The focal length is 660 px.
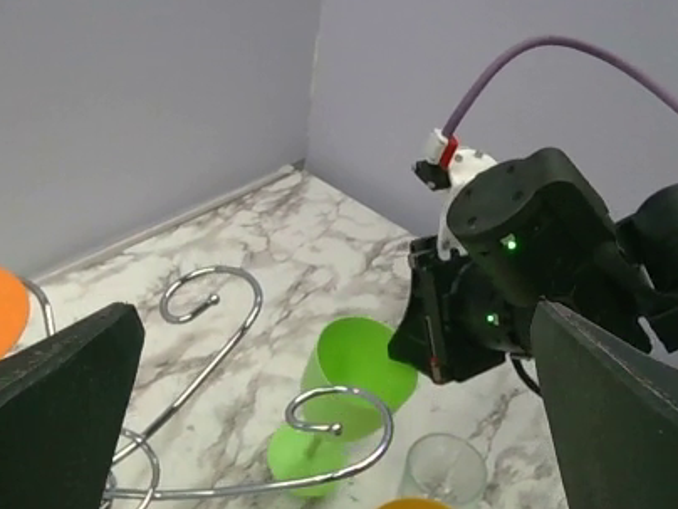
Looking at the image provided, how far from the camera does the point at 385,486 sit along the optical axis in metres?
0.65

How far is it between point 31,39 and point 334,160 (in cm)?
53.1

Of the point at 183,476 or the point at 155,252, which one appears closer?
the point at 183,476

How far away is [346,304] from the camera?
850 mm

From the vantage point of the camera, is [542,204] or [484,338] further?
[484,338]

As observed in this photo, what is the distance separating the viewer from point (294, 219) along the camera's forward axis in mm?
989

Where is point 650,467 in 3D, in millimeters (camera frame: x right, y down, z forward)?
(43, 29, 90)

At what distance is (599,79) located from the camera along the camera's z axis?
2.467ft

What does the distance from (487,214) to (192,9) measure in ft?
1.95

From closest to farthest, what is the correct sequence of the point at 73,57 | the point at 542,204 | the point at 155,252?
the point at 542,204, the point at 73,57, the point at 155,252

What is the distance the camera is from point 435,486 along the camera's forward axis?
0.55 metres

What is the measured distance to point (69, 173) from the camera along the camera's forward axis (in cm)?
78.2

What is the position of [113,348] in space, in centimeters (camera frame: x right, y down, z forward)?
(-4.6, 1.9, 13.7)

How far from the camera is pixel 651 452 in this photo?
8.9 centimetres

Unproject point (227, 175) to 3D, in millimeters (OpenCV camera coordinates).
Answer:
(-169, -120, 1004)

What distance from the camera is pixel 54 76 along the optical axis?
70.4 centimetres

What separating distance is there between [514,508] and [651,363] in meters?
0.60

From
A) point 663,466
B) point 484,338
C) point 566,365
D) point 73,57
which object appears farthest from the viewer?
point 73,57

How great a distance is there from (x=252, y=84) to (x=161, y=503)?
57.9 centimetres

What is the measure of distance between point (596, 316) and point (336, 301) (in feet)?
1.71

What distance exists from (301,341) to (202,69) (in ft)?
1.23

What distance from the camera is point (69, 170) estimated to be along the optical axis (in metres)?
0.78

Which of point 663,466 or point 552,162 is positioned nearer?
point 663,466
